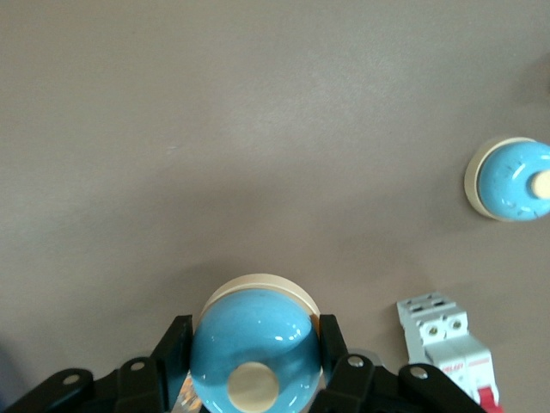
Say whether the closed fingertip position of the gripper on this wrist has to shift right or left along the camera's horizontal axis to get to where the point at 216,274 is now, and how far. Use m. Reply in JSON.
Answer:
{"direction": "left", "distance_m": 0.038}

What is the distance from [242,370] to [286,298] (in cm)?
3.4

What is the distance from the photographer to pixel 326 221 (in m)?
0.261

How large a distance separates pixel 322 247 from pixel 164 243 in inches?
4.90

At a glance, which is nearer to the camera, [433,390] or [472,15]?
[433,390]

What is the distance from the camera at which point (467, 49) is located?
9.60 inches

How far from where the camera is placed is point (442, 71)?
24.6 centimetres

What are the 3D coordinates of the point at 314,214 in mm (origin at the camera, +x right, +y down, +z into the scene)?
(30, 5, 260)

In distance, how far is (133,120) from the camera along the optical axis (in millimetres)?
243

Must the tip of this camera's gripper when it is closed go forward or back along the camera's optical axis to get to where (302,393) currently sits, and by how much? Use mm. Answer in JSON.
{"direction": "back", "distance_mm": 32}

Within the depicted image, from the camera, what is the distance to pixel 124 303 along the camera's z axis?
0.266 metres

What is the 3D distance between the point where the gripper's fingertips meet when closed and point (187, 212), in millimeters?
123

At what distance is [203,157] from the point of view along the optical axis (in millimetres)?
250

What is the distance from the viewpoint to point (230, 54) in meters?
0.238

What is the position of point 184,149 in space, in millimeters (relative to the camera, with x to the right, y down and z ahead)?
(-69, -44, 248)

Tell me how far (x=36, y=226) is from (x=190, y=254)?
119mm

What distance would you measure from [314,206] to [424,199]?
88 mm

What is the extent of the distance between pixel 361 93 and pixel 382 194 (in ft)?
0.258

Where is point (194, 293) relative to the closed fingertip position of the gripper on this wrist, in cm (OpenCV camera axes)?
(-5.5, 0.9, 10.4)

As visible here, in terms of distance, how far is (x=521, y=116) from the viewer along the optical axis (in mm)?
254

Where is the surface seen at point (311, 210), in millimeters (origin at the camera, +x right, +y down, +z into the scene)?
(27, 2, 260)

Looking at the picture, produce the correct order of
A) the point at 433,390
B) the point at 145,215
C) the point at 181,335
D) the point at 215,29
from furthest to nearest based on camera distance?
1. the point at 145,215
2. the point at 215,29
3. the point at 181,335
4. the point at 433,390

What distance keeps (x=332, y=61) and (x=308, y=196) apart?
0.330 ft

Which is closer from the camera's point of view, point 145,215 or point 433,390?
point 433,390

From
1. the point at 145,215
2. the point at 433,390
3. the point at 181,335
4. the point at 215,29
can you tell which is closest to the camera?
the point at 433,390

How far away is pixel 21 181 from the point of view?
0.247 metres

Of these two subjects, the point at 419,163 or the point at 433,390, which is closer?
the point at 433,390
